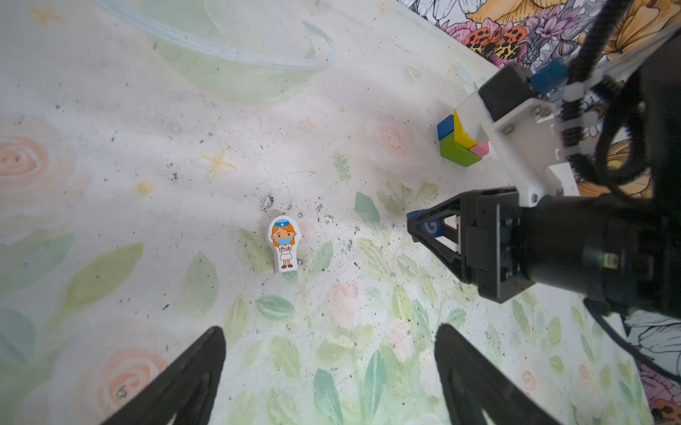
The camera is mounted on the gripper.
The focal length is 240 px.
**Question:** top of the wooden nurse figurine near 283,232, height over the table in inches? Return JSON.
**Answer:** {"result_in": 0.6}

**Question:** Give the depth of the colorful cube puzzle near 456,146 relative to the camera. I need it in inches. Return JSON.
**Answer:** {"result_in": 14.6}

